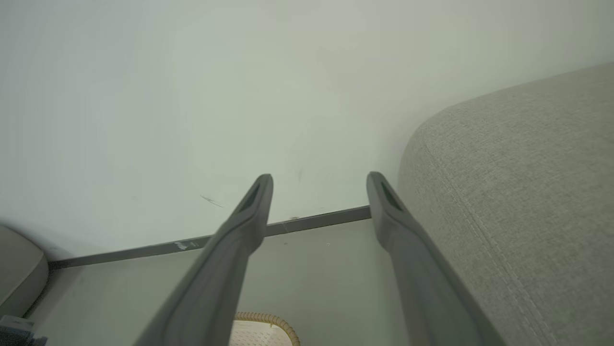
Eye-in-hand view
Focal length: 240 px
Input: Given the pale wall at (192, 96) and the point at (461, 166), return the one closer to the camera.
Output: The point at (461, 166)
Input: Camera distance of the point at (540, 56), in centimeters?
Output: About 36.5 cm
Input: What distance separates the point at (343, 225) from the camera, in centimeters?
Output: About 64.5 cm
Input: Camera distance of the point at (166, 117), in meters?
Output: About 0.477 m
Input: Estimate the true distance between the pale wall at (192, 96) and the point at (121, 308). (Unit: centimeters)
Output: About 65.9 cm
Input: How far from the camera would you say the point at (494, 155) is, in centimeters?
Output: About 21.2 cm
